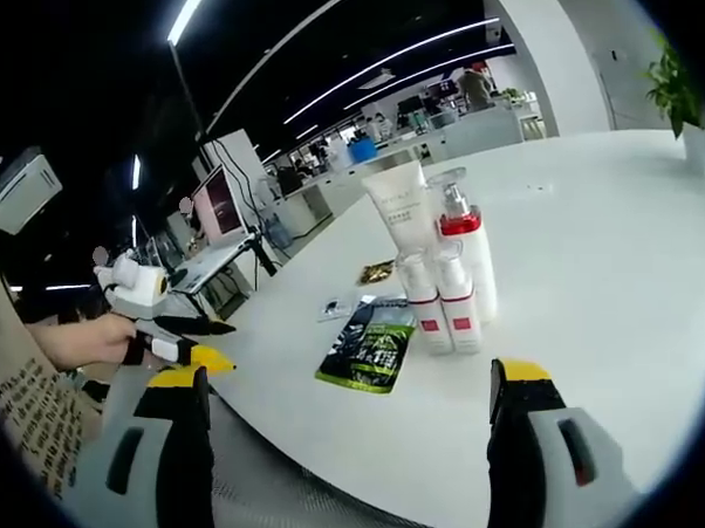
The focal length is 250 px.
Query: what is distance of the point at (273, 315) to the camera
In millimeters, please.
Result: Close to 496 mm.
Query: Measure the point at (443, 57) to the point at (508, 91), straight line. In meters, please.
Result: Roughly 1.627 m.
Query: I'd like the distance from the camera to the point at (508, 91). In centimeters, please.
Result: It's about 304.9 cm away.
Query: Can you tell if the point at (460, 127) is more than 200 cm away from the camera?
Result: no
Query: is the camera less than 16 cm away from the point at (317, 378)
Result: no
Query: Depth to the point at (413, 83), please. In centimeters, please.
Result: The camera is 420.1 cm from the point at (413, 83).
